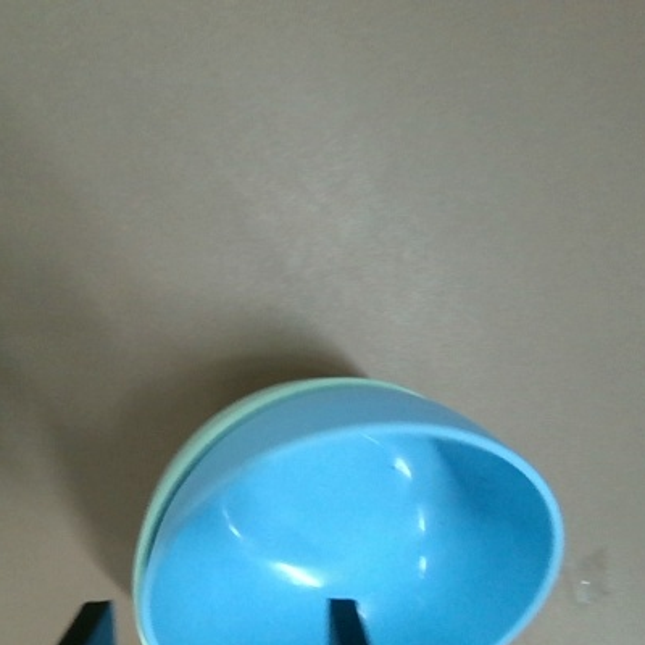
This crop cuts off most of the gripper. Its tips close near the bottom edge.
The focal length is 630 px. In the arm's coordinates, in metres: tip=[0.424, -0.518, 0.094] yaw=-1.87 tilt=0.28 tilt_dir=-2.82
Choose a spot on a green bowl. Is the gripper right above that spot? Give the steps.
Green bowl: pixel (153, 520)
Going straight down, the gripper lands at: (194, 471)
Error right in the picture ≈ -0.017 m
Error up in the picture ≈ 0.010 m (measured in the arm's xy plane; from this camera angle, the point appears below the landing spot)
Picture right, in the arm's axes = (cos(yaw), sin(yaw)) = (cos(-1.87), sin(-1.87)) = (-0.295, -0.956)
Picture up, in the arm's axes = (-sin(yaw), cos(yaw)) = (0.956, -0.295)
Move = error right * picture right + error up * picture up = -0.017 * (-0.295, -0.956) + 0.010 * (0.956, -0.295) = (0.015, 0.013) m
New position = tip + move = (0.424, -0.518) + (0.015, 0.013) = (0.439, -0.505) m
Distance to move = sqrt(0.015^2 + 0.013^2) = 0.01985 m
Lined up (within 0.02 m)? 0.01985 < 0.02, so yes
